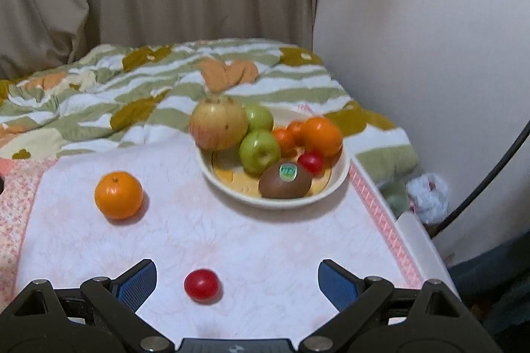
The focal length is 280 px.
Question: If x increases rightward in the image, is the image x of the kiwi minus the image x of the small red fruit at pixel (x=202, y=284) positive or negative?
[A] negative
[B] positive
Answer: [B] positive

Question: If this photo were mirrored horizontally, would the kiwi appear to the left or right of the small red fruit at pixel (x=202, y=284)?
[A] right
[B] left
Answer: [B] left

